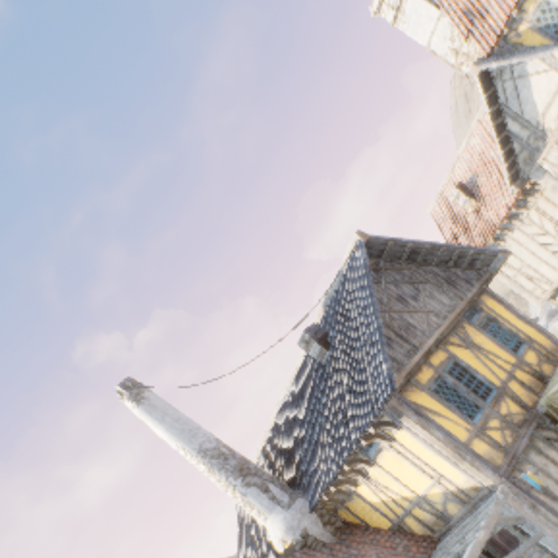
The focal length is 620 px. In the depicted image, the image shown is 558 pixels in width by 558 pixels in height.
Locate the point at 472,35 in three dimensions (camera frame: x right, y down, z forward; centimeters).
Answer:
(595, -704, 2000)

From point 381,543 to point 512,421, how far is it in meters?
4.41

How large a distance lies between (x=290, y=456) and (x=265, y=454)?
10.4ft

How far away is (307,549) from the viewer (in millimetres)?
14772

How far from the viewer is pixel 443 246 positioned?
15937 mm

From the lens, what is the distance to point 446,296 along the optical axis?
15511mm

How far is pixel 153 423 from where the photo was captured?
16.9m

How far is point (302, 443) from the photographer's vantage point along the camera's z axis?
16.7 metres

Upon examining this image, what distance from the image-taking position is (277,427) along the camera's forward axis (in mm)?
19497

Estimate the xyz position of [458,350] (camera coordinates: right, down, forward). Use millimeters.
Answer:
(4381, 1771, 14552)

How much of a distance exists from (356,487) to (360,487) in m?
0.14

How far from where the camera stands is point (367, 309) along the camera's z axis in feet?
44.7

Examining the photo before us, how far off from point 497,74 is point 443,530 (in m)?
13.6

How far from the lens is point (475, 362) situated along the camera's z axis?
14429 mm

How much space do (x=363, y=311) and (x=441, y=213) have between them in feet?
43.7

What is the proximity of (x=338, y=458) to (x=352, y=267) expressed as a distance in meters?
4.59

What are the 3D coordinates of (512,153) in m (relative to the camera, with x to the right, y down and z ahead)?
(7.48, -3.79, 20.07)

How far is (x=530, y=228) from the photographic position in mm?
21889
